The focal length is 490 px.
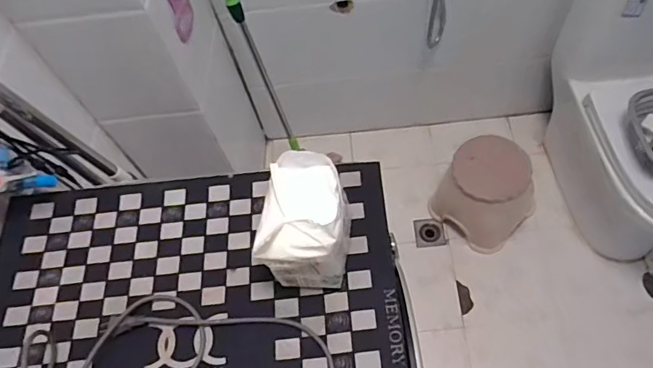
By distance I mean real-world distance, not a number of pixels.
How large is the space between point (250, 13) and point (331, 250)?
1233 millimetres

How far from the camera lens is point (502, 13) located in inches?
66.52

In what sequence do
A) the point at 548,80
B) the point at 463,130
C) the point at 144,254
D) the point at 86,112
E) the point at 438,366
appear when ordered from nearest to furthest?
the point at 144,254 → the point at 86,112 → the point at 438,366 → the point at 548,80 → the point at 463,130

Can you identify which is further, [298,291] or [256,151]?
[256,151]

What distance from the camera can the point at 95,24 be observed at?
3.539ft

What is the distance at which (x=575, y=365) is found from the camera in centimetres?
141.2

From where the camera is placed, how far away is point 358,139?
191.4cm

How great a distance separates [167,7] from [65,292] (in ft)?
2.148

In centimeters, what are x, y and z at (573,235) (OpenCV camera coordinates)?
(87.4, 18.2, 165.9)

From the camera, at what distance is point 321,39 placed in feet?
5.504

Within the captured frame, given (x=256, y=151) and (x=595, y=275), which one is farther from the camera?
(x=256, y=151)

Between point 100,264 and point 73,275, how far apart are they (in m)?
0.039

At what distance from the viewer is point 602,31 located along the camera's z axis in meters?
1.386

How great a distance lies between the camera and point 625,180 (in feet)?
4.083

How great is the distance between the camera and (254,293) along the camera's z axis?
0.710 metres

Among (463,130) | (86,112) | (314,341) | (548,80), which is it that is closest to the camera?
(314,341)

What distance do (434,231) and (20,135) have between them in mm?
1266

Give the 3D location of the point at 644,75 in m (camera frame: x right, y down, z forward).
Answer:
(0.947, -0.323, 1.406)

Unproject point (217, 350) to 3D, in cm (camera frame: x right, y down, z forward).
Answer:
(-14.9, 22.9, 67.2)

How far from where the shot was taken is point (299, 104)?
6.096 feet

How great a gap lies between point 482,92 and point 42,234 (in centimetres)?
164.4

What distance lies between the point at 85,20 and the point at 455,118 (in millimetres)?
1336

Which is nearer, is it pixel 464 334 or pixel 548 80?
pixel 464 334
